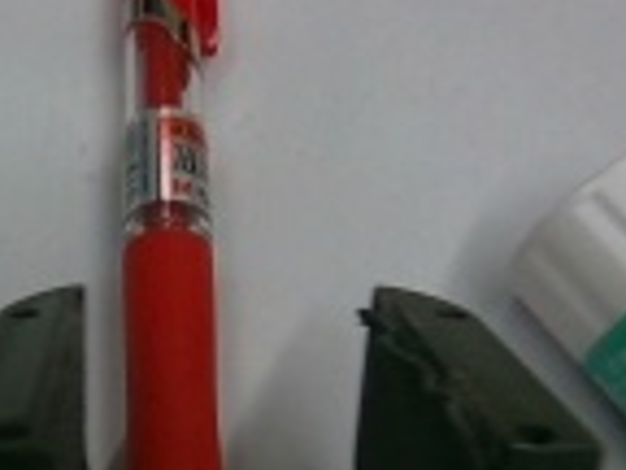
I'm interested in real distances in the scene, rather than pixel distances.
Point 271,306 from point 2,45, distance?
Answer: 61 mm.
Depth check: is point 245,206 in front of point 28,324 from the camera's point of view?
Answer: No.
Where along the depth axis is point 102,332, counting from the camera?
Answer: 122 mm.
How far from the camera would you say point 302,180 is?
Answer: 139 mm.
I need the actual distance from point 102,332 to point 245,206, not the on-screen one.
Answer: 28 mm.
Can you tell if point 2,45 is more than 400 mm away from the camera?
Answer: No.
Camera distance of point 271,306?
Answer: 127 mm.
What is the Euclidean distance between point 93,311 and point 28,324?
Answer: 36 mm.
